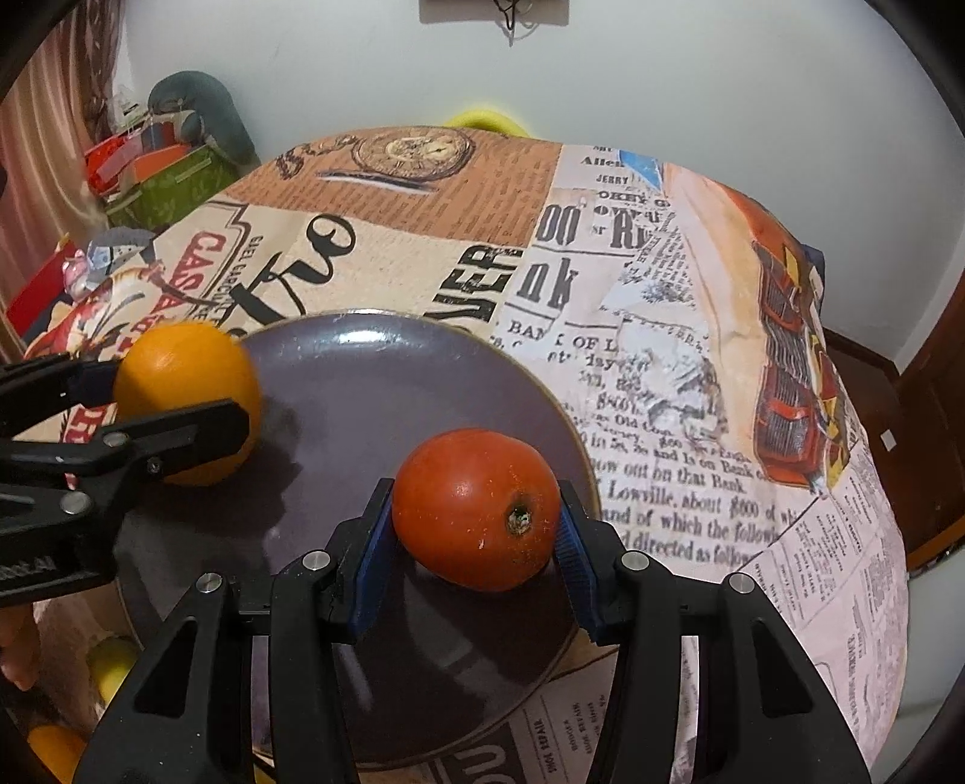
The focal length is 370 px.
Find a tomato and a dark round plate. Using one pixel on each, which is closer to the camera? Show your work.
Tomato: at (477, 507), depth ≈ 8.6 cm
Dark round plate: at (374, 374), depth ≈ 16.8 cm
Depths: 8.6 < 16.8
Closer: tomato
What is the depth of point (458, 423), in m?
0.152
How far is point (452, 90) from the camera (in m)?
0.803
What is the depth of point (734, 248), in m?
0.214
